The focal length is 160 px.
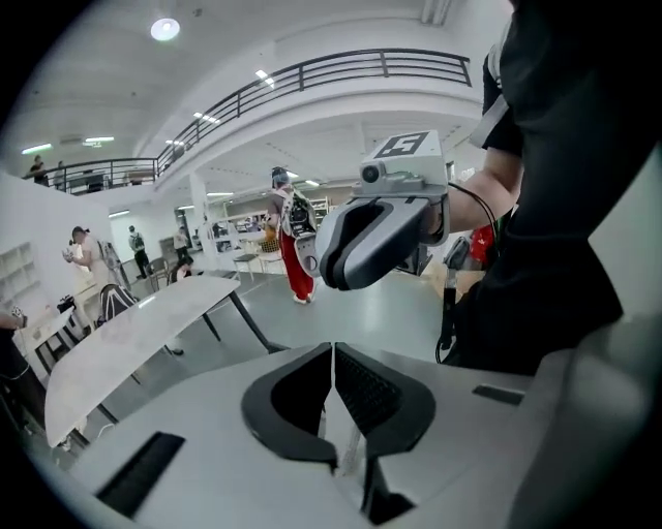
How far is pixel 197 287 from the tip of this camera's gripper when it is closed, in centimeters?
107.8

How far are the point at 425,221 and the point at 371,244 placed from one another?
6.5 cm

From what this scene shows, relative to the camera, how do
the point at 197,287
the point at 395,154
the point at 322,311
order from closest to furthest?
the point at 395,154, the point at 197,287, the point at 322,311

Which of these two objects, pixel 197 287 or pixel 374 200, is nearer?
pixel 374 200

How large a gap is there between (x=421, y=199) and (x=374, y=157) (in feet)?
0.25

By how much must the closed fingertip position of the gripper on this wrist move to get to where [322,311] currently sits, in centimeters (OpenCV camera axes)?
(-11.1, 47.5, 165.5)

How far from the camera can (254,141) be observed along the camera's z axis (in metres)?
2.00

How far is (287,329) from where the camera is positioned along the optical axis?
60.07 inches

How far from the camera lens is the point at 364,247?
3.54 inches

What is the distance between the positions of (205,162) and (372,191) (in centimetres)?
375.2

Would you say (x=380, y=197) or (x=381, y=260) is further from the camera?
(x=380, y=197)

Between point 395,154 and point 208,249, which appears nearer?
point 395,154

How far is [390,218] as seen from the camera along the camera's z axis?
0.352 ft

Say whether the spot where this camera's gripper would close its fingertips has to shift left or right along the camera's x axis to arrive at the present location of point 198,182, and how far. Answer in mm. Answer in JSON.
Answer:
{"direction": "left", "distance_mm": 2948}

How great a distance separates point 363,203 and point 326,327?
1.55 m

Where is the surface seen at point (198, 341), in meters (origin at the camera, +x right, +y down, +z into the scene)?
(-1.484, 0.846, 1.332)

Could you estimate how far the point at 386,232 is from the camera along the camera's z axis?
0.313ft

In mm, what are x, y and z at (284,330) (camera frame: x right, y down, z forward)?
(-476, 664, 1512)

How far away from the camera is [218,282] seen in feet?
2.79

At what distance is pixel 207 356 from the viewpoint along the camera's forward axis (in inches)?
46.03

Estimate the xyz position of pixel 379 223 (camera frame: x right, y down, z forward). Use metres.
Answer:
(0.034, -0.030, 0.105)

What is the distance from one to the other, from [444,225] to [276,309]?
198.1cm

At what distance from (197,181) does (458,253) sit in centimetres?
488.9

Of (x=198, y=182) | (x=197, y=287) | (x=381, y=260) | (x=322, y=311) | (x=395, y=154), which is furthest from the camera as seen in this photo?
(x=198, y=182)

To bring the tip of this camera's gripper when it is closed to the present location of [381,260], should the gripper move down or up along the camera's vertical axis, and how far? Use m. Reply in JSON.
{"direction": "up", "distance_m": 0.056}

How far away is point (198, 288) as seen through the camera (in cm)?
77.1

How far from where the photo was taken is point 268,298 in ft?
6.91
